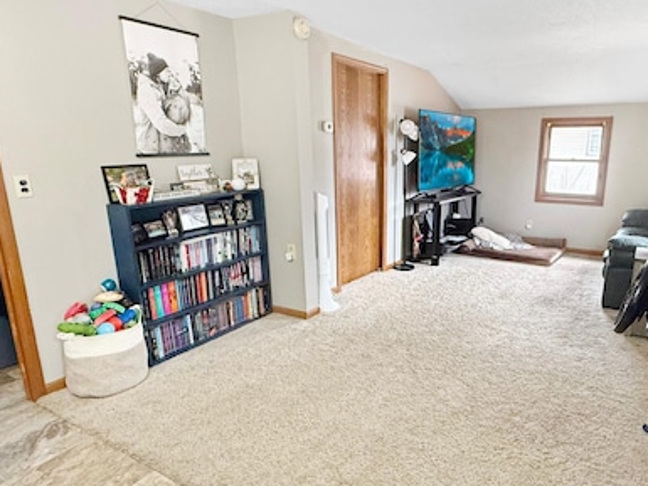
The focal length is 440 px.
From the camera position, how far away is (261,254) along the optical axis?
358 cm

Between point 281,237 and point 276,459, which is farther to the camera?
point 281,237

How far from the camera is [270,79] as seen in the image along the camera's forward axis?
10.9 feet

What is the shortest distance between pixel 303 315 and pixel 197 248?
38.2 inches

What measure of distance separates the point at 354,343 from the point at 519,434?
1.33m

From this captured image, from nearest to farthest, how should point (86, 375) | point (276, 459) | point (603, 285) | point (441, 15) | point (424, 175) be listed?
point (276, 459) → point (86, 375) → point (441, 15) → point (603, 285) → point (424, 175)

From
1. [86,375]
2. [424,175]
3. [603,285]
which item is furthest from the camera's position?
[424,175]

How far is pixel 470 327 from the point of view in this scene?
3228 mm

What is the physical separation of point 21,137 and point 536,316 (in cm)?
354

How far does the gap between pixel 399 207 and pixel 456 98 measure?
186 centimetres

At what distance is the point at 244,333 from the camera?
11.1ft

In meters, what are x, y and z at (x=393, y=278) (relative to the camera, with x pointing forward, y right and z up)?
(4.60, 0.78, -0.38)

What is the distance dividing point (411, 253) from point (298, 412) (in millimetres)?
3218

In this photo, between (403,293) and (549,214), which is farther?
(549,214)

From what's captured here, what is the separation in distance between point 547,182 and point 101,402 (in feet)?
17.8

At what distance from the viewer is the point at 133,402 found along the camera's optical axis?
100 inches

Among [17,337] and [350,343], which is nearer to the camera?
[17,337]

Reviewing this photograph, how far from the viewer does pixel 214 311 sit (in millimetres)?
3318

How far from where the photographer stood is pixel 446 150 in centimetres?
514

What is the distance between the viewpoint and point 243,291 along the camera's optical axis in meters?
3.48

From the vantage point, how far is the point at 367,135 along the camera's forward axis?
440 cm

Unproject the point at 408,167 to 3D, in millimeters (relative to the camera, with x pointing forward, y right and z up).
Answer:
(5025, 1024, 873)

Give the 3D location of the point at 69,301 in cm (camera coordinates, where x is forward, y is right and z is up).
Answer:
(278, -143, -35)
